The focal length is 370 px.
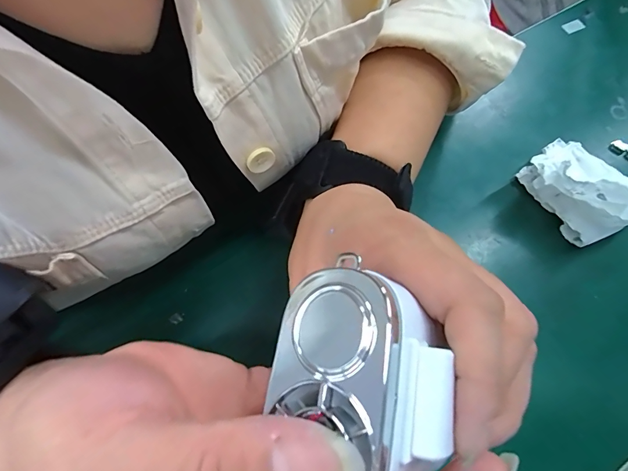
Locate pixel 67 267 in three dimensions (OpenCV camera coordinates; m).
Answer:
(-0.104, 0.014, 0.167)

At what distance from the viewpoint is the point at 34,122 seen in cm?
14.1

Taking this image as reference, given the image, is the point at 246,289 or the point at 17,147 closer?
the point at 17,147

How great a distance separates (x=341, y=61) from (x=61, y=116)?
0.119 m

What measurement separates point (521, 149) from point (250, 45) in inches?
9.17

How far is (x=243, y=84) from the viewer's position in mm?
166

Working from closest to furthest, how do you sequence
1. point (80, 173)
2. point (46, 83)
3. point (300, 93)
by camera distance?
point (46, 83) → point (80, 173) → point (300, 93)

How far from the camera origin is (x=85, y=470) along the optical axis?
0.086 metres

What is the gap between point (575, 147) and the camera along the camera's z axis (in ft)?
0.865

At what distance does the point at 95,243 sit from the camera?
0.550 ft

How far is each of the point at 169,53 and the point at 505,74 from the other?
0.624 feet

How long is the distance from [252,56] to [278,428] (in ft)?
0.478

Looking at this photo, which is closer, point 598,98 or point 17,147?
point 17,147

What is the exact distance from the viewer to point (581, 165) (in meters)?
0.259

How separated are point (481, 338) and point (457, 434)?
0.087 feet

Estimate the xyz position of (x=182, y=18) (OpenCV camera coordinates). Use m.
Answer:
(-0.047, -0.078, 0.137)

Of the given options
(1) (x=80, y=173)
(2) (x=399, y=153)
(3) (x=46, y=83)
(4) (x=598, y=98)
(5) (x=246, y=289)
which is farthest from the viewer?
(4) (x=598, y=98)

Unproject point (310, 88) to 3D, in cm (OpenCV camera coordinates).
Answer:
(-0.1, -7.2, 18.2)

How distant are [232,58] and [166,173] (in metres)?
0.058

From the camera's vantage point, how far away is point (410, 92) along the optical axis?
22.3cm

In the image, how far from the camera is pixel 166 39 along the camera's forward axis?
0.512 ft

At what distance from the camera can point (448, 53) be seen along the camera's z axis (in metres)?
0.217

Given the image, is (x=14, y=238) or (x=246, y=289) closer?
(x=14, y=238)
